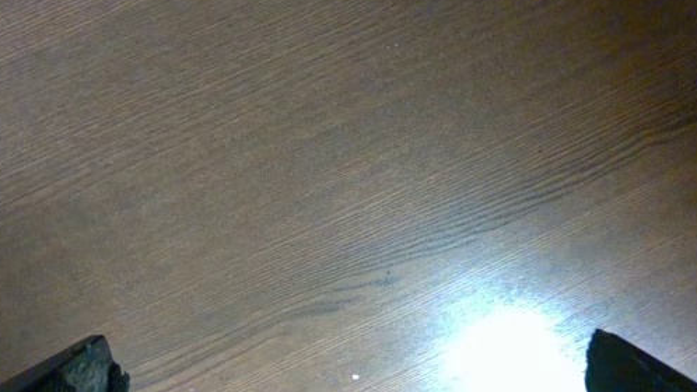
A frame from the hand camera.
### The surface at (x=612, y=203) or the surface at (x=227, y=66), farther from camera?
The surface at (x=612, y=203) lies farther out.

### The surface at (x=205, y=203) or the surface at (x=668, y=126), farther from camera?
The surface at (x=668, y=126) lies farther out.

### The surface at (x=482, y=203) or the surface at (x=28, y=387), farther from camera?
The surface at (x=482, y=203) lies farther out.

### What is the distance between the camera and the surface at (x=307, y=175) in m?
About 0.357 m from the camera.

### So how far is the surface at (x=227, y=66) from the surface at (x=205, y=203) in m?
I get 0.106 m.

### Please compute the straight-line distance between the surface at (x=668, y=126) and the surface at (x=482, y=203). Give it in m.
~0.181 m

